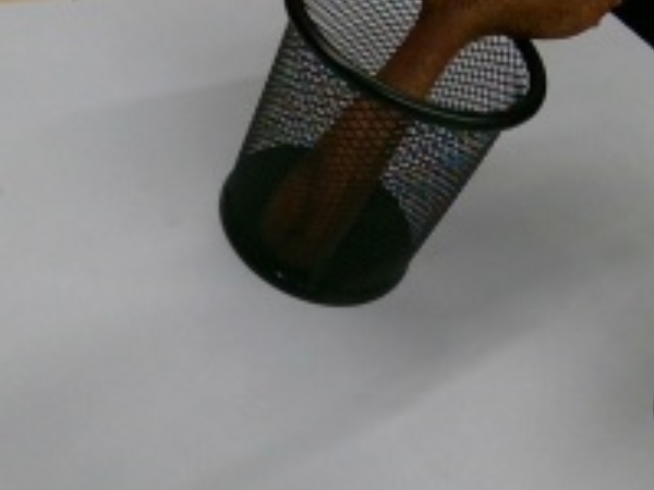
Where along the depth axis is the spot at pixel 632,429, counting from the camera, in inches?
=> 11 in
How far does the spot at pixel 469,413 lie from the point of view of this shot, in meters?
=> 0.27 m
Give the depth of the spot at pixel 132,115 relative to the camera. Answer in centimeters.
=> 30 cm
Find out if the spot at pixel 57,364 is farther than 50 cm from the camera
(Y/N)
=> N
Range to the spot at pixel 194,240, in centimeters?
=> 27 cm
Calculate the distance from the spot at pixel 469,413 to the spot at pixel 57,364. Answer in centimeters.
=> 15 cm
